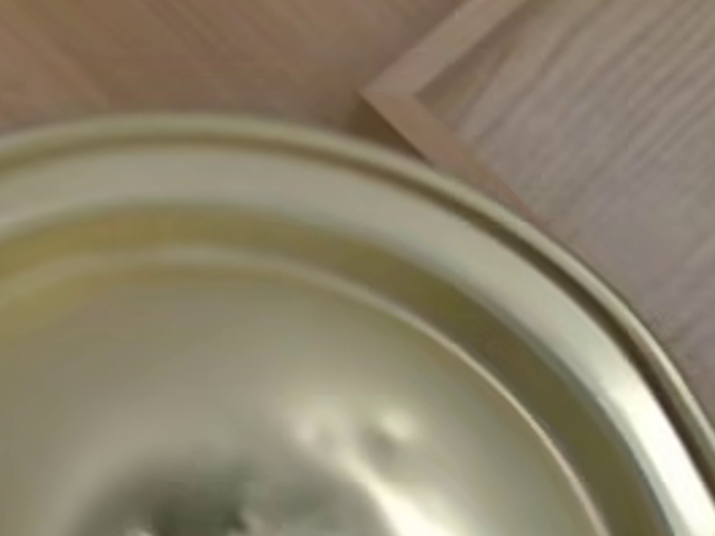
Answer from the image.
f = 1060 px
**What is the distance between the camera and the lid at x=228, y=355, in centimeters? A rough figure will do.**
About 16 cm.

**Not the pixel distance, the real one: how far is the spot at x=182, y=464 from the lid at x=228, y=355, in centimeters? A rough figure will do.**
About 2 cm.

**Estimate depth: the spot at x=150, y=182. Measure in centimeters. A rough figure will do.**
About 16 cm.

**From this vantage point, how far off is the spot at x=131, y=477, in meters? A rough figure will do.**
About 0.14 m.

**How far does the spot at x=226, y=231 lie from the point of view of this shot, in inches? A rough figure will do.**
About 6 in.

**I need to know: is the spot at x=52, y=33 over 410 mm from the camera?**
No.

